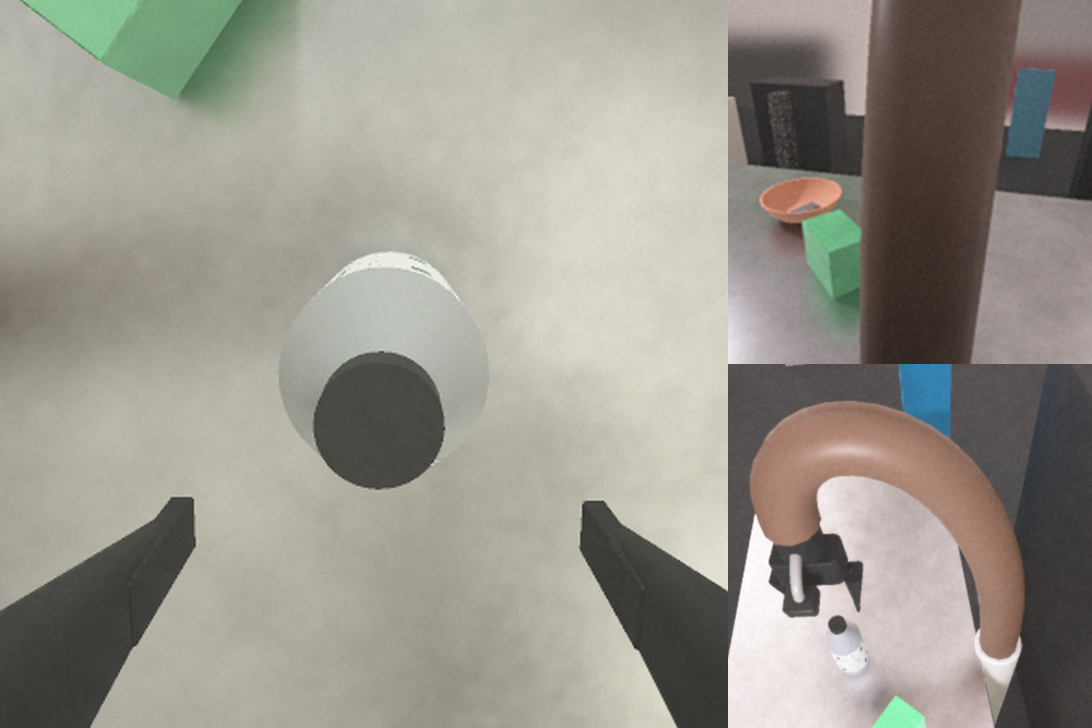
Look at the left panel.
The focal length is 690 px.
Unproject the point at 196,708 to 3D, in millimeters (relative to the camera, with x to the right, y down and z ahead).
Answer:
(-85, 176, 365)

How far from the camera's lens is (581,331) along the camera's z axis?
0.314 metres

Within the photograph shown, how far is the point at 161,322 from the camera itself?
323 millimetres

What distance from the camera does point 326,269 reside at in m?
0.314

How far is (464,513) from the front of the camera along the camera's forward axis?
0.335 m

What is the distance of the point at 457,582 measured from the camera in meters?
0.343

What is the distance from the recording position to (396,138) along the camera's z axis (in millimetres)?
300

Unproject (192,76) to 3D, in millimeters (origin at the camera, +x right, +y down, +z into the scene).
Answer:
(-73, -124, 299)

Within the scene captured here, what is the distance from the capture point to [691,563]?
0.335 m

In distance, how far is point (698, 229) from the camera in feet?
0.989

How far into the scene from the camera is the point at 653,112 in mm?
292
